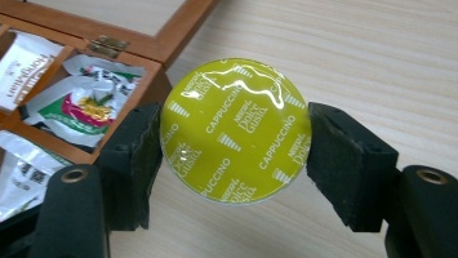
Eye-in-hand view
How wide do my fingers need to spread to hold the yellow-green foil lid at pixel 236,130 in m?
0.047 m
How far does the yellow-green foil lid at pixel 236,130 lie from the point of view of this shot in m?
0.084 m
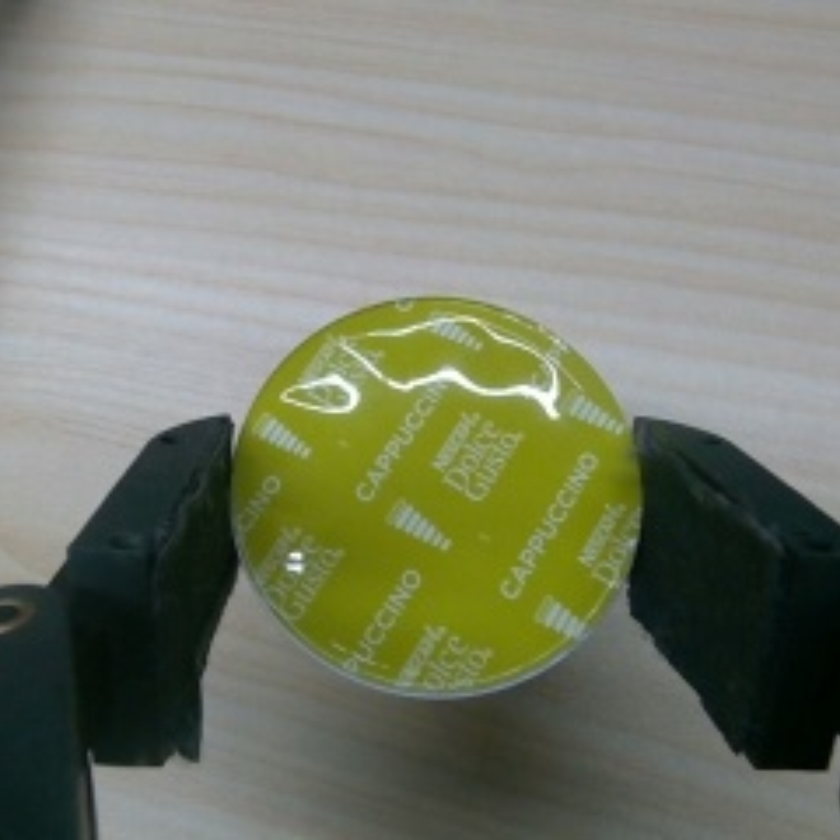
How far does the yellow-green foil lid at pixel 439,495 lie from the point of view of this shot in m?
0.083 m
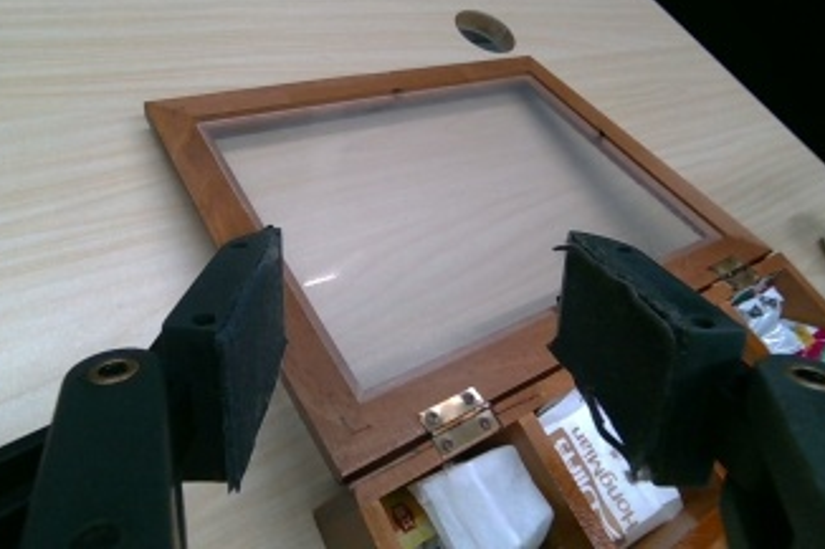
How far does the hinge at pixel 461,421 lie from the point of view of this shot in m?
0.177 m
